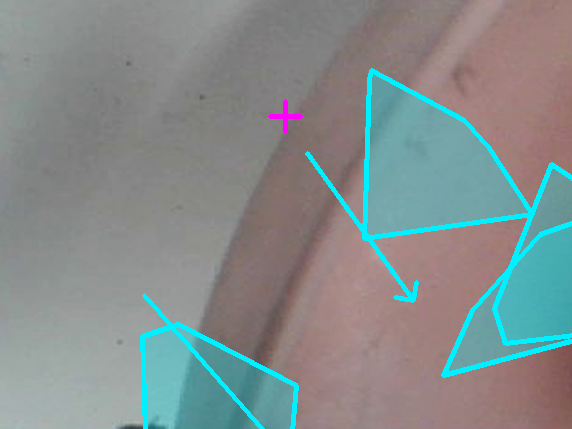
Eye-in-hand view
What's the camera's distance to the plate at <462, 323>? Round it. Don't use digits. fourteen centimetres
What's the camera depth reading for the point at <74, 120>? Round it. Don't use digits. twenty-one centimetres
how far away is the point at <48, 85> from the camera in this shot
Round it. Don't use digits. twenty-one centimetres
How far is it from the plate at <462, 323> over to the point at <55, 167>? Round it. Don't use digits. ten centimetres
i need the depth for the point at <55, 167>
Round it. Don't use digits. twenty-one centimetres
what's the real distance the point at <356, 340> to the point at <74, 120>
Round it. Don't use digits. ten centimetres
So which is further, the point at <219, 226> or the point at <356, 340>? the point at <219, 226>
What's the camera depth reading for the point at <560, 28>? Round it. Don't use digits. thirteen centimetres
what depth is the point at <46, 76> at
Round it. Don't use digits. twenty-one centimetres
